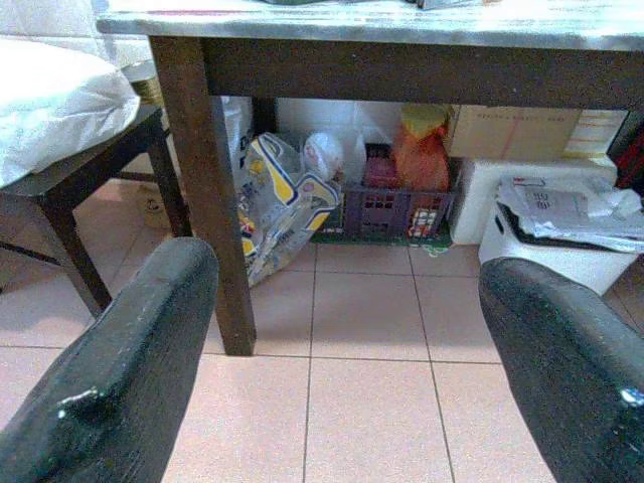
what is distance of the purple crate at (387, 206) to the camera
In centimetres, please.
110.5 cm
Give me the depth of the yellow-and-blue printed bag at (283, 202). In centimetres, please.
91.7 cm
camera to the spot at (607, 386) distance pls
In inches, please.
2.3 in
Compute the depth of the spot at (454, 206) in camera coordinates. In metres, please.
1.141 m
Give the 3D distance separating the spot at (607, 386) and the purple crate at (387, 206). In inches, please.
41.7 in
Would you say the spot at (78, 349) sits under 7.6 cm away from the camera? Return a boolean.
True
